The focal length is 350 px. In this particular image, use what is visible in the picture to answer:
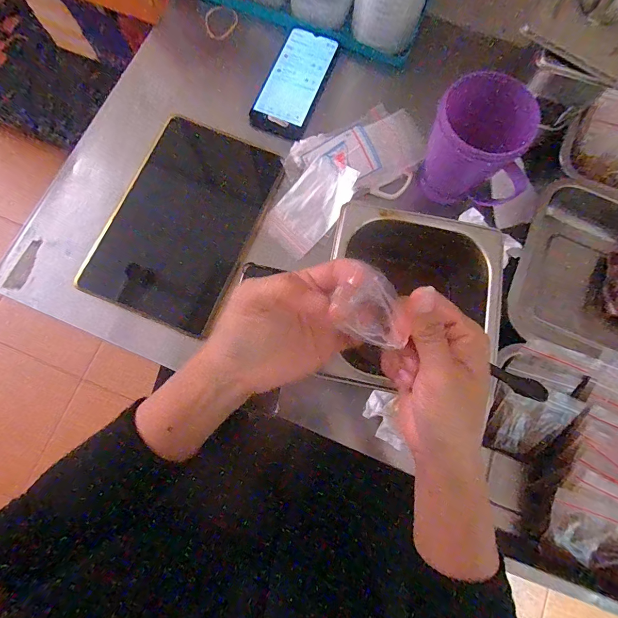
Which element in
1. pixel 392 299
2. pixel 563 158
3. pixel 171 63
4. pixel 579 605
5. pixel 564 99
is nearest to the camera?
pixel 392 299

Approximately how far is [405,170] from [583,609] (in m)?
1.532

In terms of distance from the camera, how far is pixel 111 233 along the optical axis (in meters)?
0.431

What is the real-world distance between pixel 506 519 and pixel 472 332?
284 millimetres

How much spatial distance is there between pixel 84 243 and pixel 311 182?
0.290 metres

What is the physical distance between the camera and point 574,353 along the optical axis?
357 mm

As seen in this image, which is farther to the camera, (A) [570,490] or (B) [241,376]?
(A) [570,490]

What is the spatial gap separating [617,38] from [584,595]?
21.12 inches

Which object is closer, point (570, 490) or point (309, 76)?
point (570, 490)

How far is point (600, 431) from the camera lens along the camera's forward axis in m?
0.349

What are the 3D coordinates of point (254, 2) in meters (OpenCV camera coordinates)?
(-0.080, -0.449, 0.516)

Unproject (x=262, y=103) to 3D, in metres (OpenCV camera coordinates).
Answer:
(-0.063, -0.276, 0.473)

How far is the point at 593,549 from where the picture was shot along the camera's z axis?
336 millimetres

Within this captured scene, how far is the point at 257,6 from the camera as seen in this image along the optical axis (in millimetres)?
517

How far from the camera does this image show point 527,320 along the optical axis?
0.434 m

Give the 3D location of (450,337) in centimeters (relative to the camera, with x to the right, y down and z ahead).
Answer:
(7.9, 1.6, 19.7)

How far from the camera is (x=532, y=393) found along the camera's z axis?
0.282 m

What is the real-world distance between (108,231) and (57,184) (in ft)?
0.384

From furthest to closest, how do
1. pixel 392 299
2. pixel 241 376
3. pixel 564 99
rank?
pixel 564 99
pixel 241 376
pixel 392 299

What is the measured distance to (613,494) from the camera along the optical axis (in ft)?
1.089

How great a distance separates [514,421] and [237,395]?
294 millimetres

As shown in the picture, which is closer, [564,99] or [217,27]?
[564,99]

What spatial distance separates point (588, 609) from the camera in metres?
1.128
